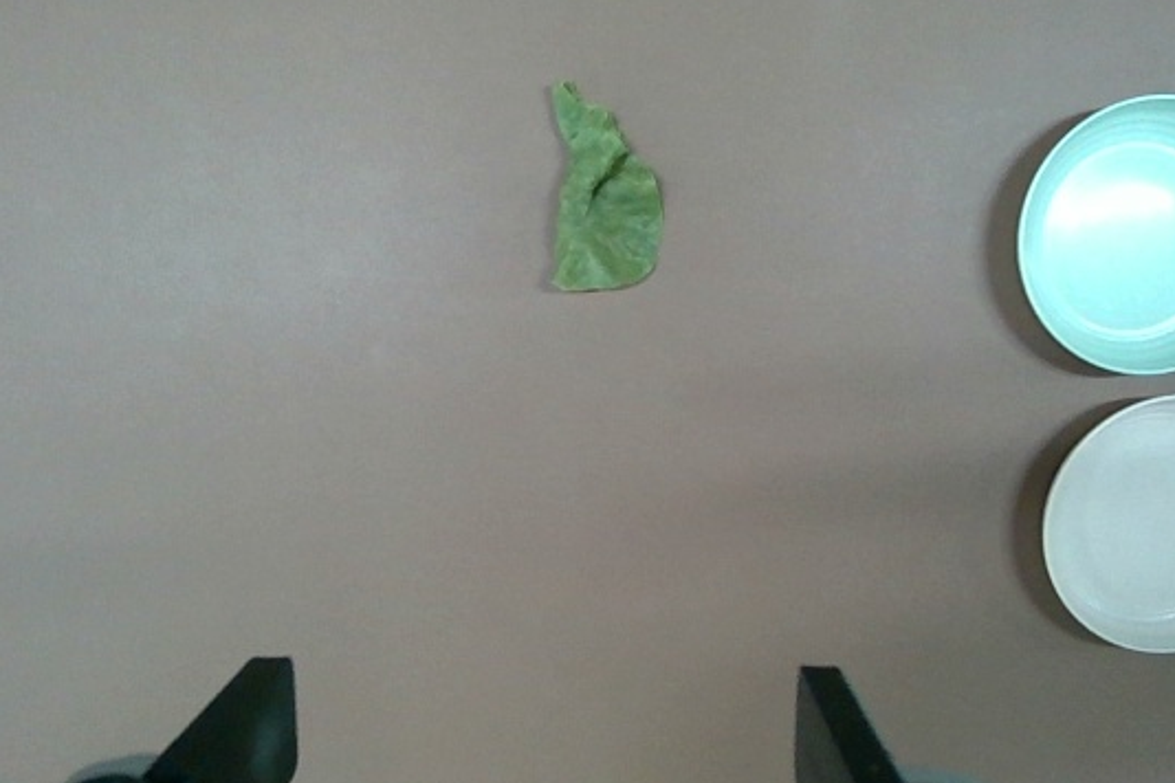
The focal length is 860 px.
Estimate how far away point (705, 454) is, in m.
0.64
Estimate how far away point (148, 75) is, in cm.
60.1
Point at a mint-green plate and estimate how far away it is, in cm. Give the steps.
Position in the image: (1154, 221)
Endpoints: (1155, 95), (1155, 372)
Size in pixels = 372 − 95 = 277 px
Real size ≈ 19.7 cm
Depth = focal length × real size / size in pixels = 860 × 19.7 / 277 = 61.2 cm
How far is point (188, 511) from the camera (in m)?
0.63
